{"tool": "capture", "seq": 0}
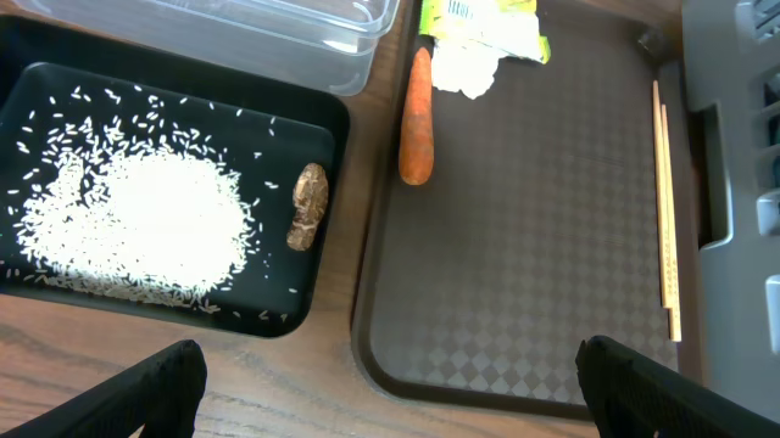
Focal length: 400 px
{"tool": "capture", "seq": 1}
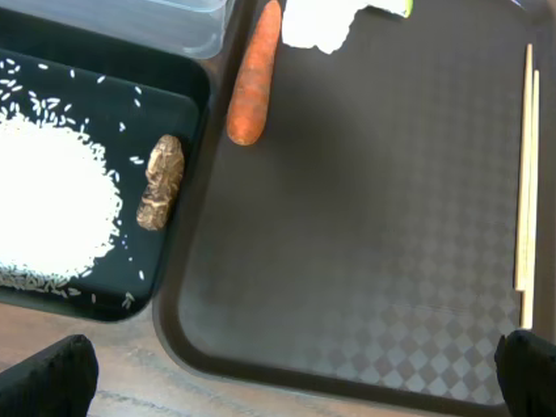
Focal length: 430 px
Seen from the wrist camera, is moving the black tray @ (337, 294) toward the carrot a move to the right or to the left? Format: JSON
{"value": "left"}
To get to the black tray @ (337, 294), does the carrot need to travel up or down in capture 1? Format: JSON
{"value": "down"}
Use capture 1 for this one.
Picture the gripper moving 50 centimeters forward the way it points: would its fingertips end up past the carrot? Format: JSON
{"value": true}
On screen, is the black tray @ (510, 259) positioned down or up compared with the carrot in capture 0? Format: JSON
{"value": "down"}
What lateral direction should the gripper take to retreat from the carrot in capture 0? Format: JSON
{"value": "left"}
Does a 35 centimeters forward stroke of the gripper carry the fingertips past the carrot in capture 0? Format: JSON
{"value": true}
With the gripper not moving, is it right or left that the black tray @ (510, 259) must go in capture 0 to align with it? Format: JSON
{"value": "left"}
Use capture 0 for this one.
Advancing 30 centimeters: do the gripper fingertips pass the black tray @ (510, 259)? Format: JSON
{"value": true}
